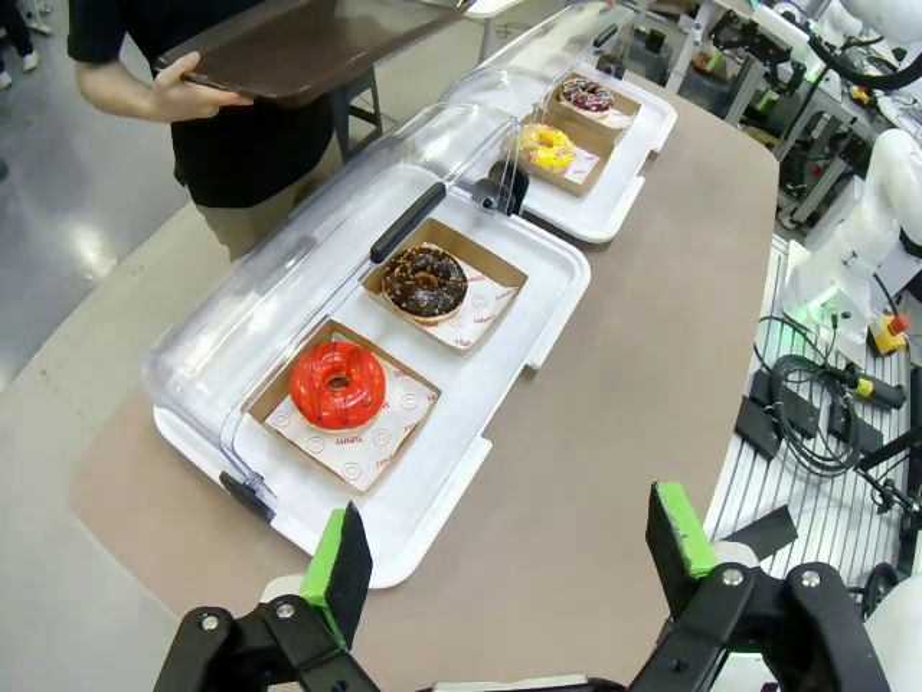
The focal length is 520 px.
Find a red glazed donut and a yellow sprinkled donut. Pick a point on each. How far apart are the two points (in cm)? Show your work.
Red glazed donut: pixel (337, 378), depth: about 49.6 cm
Yellow sprinkled donut: pixel (545, 147), depth: about 71.5 cm
Difference across the image: about 40.4 cm
Depth difference = 71.5 - 49.6 = 21.9 cm
Straight-line distance = sqrt(difference across the image^2 + depth difference^2) = sqrt(40.4^2 + 21.9^2) = 46.0 cm
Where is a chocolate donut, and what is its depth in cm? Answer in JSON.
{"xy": [424, 281], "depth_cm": 56.8}
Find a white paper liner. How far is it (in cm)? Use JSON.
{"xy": [356, 454], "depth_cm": 48.4}
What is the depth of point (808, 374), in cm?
80.1
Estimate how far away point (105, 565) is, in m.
1.11
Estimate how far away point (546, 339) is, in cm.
55.7
